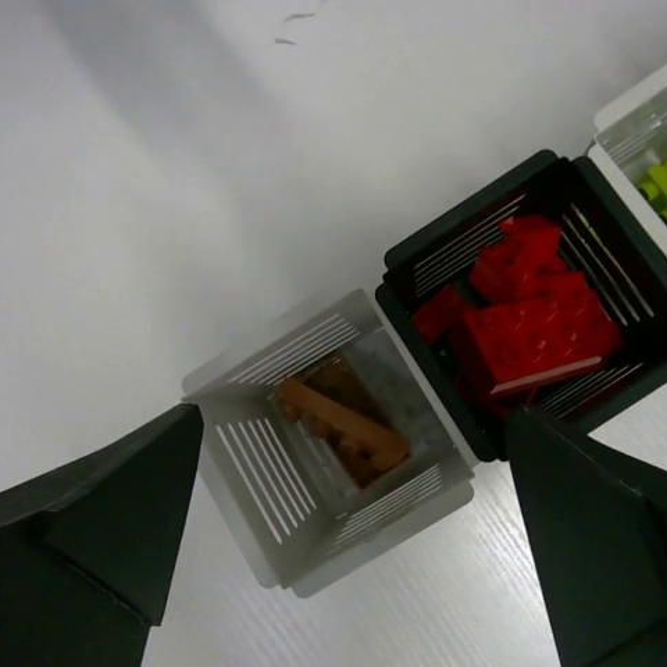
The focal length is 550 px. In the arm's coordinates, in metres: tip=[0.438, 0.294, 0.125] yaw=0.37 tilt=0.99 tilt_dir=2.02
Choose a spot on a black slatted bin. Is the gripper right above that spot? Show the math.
Black slatted bin: at (645, 295)
Where the gripper would land: (386, 416)
Offset right in the picture: about 0.097 m
Offset up in the picture: about 0.042 m
Picture right, in the arm's axes = (cos(yaw), sin(yaw)) = (cos(0.37), sin(0.37)) = (0.932, 0.362)
Picture up, in the arm's axes = (-sin(yaw), cos(yaw)) = (-0.362, 0.932)
Move = offset right * picture right + offset up * picture up = 0.097 * (0.932, 0.362) + 0.042 * (-0.362, 0.932) = (0.075, 0.074) m
Goal = tip + move = (0.438, 0.294) + (0.075, 0.074) = (0.513, 0.368) m
Length of the move = sqrt(0.075^2 + 0.074^2) = 0.105 m
Lined up (within 0.02 m)? 0.105 >= 0.02, so no
